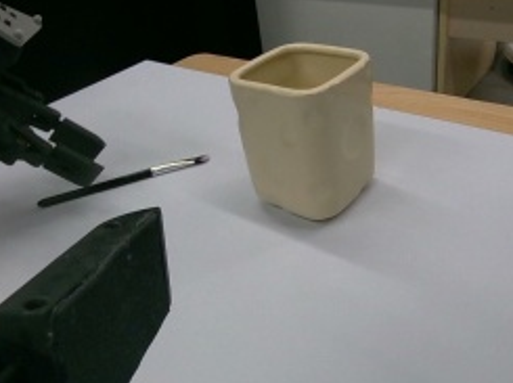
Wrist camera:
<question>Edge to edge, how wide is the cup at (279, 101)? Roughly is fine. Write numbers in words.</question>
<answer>Four inches</answer>
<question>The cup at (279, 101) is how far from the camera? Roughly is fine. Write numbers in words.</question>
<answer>Eleven inches</answer>
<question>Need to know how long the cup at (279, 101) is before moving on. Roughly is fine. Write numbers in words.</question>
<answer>Five inches</answer>
